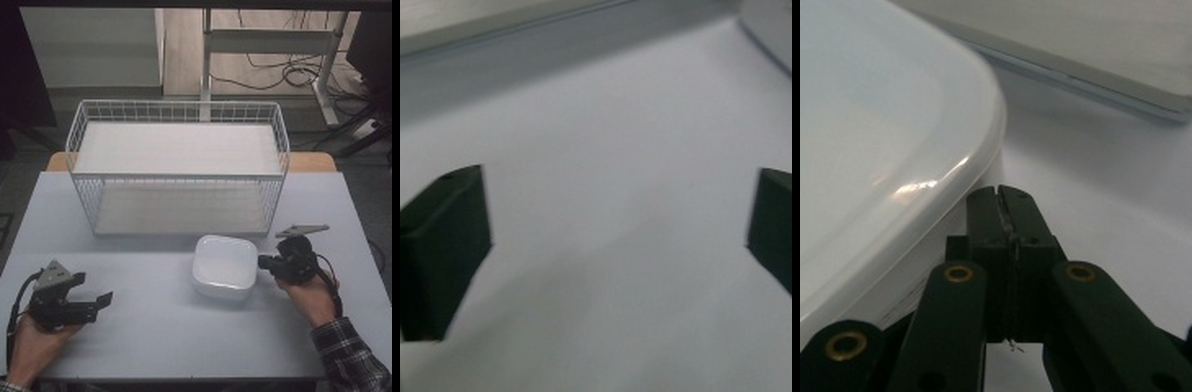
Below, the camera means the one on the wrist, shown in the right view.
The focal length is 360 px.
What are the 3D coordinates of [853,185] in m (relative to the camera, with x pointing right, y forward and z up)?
(-0.067, 0.161, 0.005)

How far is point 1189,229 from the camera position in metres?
0.14

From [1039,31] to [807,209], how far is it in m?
0.14

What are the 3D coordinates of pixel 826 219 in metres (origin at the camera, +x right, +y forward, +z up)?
(-0.077, 0.155, -0.011)

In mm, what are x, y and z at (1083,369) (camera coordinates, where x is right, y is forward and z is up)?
(15, 62, -30)

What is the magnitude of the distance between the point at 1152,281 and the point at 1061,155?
6.1 cm

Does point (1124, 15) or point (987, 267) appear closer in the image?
point (987, 267)

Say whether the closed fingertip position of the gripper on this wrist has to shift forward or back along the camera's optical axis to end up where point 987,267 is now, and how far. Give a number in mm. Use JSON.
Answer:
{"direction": "back", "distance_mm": 32}

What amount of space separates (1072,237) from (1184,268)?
1.57 inches

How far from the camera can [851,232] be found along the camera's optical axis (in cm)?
14.9

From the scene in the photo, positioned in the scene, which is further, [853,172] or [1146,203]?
[853,172]

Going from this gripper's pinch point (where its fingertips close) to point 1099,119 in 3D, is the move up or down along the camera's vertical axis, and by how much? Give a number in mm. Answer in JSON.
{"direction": "up", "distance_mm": 42}

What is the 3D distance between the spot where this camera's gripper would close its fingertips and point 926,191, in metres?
0.05

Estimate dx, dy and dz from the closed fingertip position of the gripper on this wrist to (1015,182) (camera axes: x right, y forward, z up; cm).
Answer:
(0.9, 4.1, 1.4)

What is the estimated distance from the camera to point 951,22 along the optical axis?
181mm

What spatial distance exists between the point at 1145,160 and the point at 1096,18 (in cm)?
7.1

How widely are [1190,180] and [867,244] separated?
132 mm

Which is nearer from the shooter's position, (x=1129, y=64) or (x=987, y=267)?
(x=987, y=267)

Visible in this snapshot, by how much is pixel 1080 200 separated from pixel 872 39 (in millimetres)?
152

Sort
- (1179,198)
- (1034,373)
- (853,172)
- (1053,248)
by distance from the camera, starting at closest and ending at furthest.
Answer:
1. (1053,248)
2. (1034,373)
3. (1179,198)
4. (853,172)

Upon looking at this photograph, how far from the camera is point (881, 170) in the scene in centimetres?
16.3

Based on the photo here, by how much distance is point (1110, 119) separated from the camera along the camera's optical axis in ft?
0.53

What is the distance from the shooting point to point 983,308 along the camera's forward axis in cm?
6.2

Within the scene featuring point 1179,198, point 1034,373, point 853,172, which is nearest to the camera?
point 1034,373

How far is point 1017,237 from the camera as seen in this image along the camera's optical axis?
84mm

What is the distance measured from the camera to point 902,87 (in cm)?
18.4

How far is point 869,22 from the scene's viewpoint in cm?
20.5
